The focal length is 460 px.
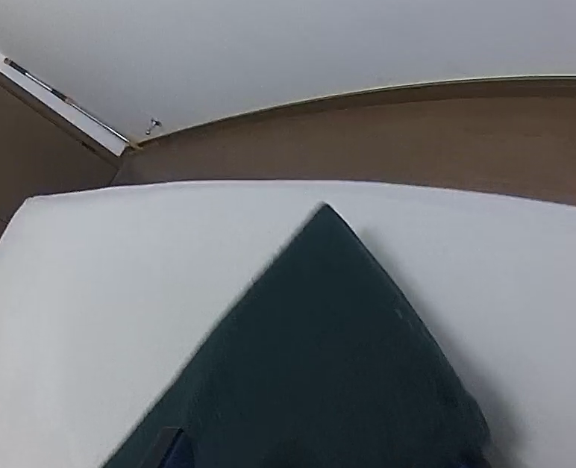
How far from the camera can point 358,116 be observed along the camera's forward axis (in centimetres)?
144.5

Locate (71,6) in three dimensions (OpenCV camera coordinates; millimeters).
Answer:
(-820, -907, 1498)

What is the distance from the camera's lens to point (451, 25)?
0.940m

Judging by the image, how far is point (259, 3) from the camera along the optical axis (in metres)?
1.163

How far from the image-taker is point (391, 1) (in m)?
0.958

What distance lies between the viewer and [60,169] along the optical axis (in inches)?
107.51

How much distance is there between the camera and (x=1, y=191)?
8.183 ft

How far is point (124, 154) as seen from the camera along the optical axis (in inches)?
117.88

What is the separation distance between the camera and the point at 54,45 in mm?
1854

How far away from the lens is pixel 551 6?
0.738 m
